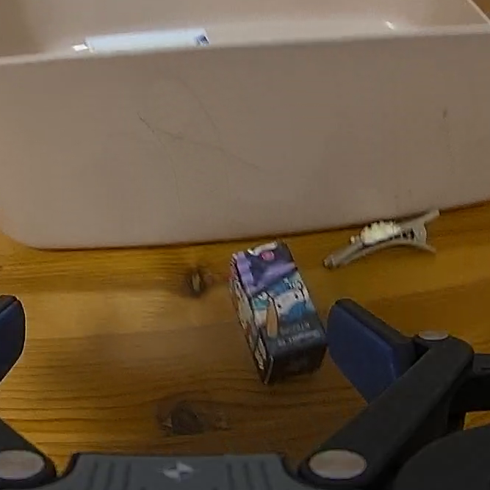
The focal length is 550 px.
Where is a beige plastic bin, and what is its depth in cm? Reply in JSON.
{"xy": [250, 134], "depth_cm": 18.2}
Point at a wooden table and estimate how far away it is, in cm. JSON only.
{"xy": [59, 304], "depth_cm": 23.3}
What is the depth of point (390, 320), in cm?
21.3
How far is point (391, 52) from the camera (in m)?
0.159
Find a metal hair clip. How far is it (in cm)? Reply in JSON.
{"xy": [383, 240], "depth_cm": 22.3}
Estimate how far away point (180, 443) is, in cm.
18.6
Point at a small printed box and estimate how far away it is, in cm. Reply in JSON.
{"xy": [278, 324], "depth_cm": 19.5}
